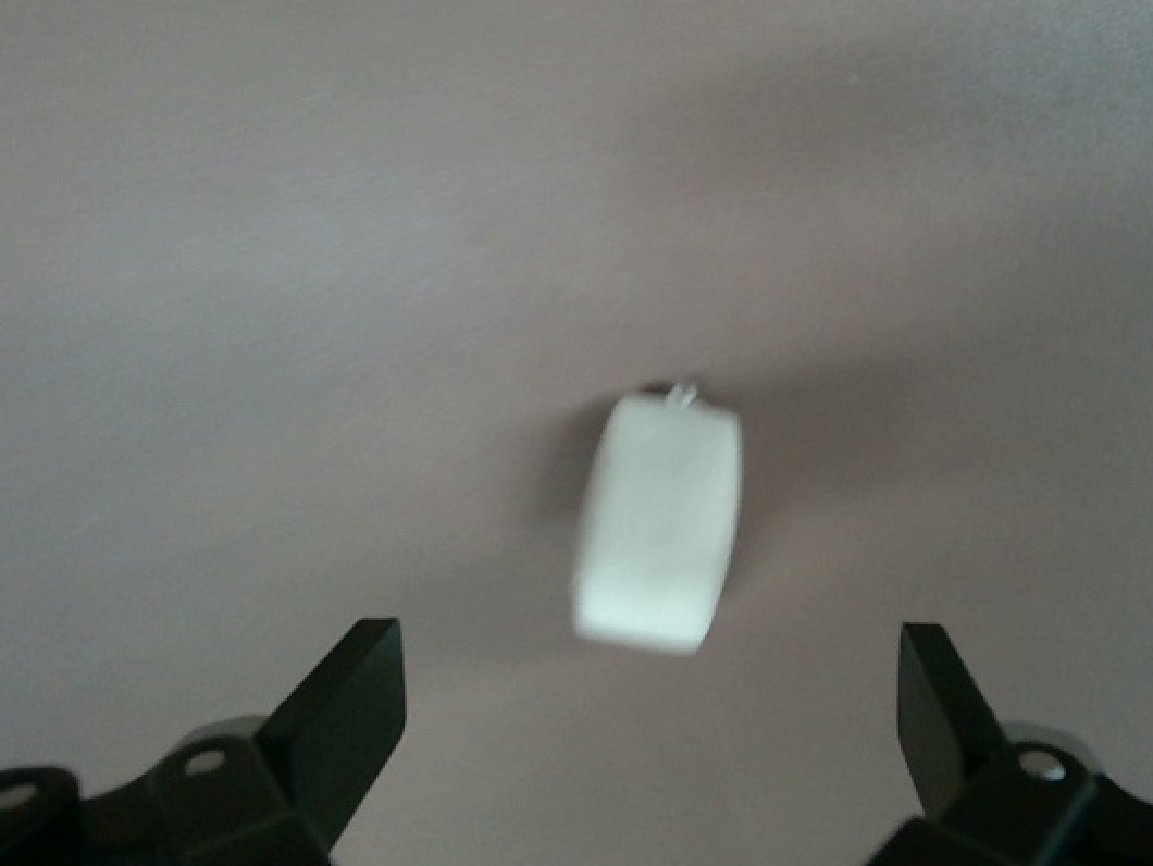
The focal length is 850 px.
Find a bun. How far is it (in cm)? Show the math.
Position in the image: (658, 521)
Edges: (584, 503), (739, 529)
Span in pixels = sqrt((739 - 584)^2 + (529 - 503)^2) = 157 px
True span: about 4.0 cm
Distance from the camera = focal length * true span / span in pixels = 850 * 4.0 / 157 = 21.7 cm
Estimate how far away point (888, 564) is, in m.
0.24
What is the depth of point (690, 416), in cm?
22.1
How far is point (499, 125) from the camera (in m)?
0.22
